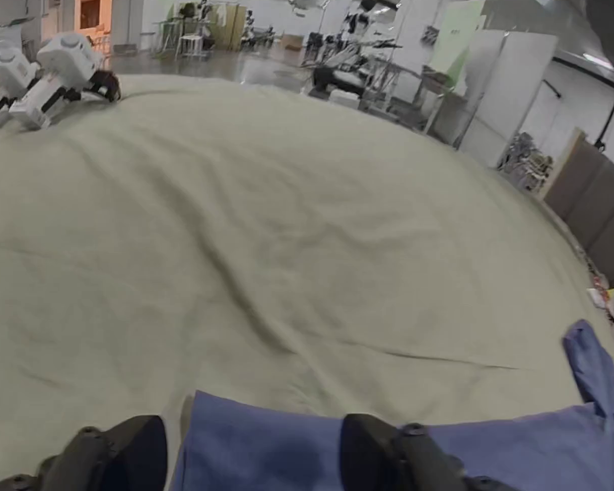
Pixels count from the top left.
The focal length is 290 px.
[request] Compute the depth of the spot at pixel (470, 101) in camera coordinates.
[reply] around 291.4 cm
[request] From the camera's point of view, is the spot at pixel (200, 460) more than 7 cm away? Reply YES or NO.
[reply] YES
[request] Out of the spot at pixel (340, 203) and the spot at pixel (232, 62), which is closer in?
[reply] the spot at pixel (340, 203)
